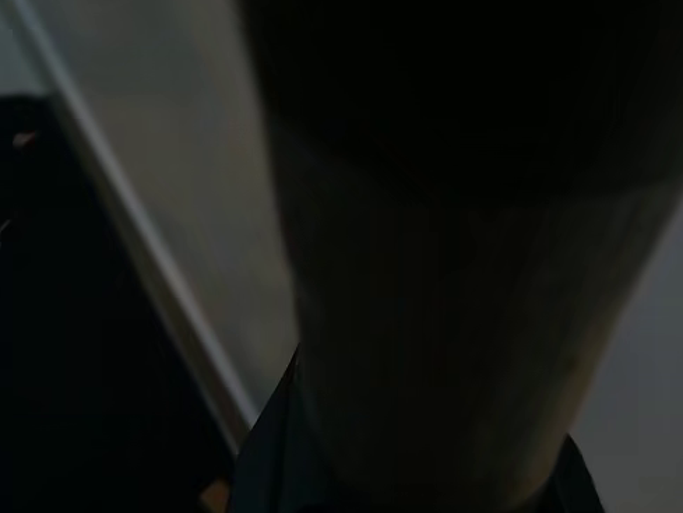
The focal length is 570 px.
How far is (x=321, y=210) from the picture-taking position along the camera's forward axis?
49mm

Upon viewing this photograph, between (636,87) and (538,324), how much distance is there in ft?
0.077

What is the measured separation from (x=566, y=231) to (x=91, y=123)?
31.02 inches

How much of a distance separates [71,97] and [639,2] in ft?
2.730

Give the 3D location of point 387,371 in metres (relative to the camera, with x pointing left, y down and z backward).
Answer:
(-0.004, 0.010, -0.050)

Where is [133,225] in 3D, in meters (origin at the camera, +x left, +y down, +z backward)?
(0.264, -0.039, -0.734)

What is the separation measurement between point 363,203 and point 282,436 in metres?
0.036

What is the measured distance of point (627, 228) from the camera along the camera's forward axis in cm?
5.0

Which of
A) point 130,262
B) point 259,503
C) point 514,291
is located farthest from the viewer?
point 130,262

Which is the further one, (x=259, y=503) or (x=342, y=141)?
(x=259, y=503)

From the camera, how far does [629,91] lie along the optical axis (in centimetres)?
4.8

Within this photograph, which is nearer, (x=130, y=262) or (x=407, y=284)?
(x=407, y=284)

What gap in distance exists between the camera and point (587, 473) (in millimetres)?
67

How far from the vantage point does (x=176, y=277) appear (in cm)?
67.6

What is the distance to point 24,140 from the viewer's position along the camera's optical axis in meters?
0.850

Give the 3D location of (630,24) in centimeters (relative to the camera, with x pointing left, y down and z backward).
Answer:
(-2.4, -1.9, -4.6)

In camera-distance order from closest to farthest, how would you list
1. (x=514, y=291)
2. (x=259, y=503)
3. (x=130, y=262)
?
(x=514, y=291), (x=259, y=503), (x=130, y=262)

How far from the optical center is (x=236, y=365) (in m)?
0.621

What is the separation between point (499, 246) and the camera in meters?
0.044

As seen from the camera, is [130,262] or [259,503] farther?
[130,262]

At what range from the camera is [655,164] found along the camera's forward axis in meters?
0.068

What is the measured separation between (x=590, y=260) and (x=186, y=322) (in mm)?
684
